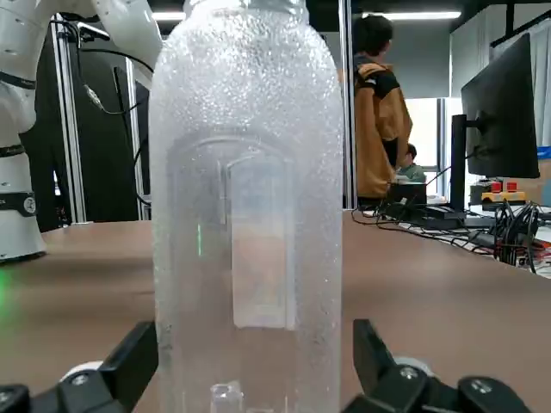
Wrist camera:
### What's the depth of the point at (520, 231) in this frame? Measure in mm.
Around 599 mm.

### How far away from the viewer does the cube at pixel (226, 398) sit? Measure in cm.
Estimated at 13.2 cm.

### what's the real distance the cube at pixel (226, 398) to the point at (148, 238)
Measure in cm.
My estimate is 91.8 cm.

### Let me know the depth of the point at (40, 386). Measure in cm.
27.1 cm.

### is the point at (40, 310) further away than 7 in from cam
Yes.

